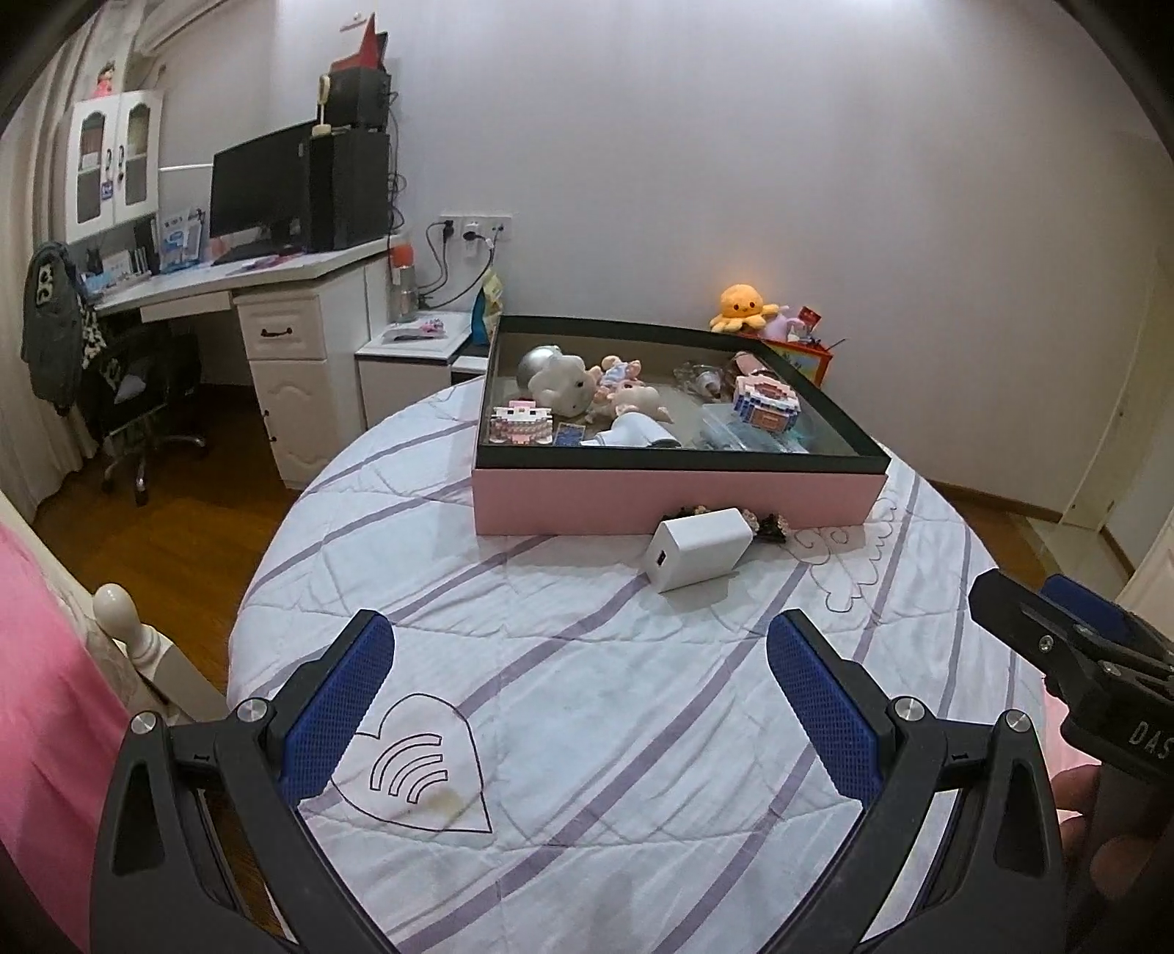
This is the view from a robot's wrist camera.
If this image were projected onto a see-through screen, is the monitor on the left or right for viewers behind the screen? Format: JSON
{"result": "right"}
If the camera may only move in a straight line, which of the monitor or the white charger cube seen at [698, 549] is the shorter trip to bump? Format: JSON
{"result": "the white charger cube"}
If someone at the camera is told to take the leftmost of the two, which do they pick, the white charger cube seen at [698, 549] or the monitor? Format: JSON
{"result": "the monitor"}
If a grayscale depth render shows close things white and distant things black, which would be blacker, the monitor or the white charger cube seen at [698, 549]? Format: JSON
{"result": "the monitor"}
